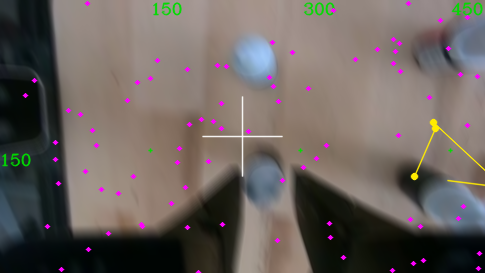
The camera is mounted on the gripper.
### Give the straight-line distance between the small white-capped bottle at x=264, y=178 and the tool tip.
0.3 cm.

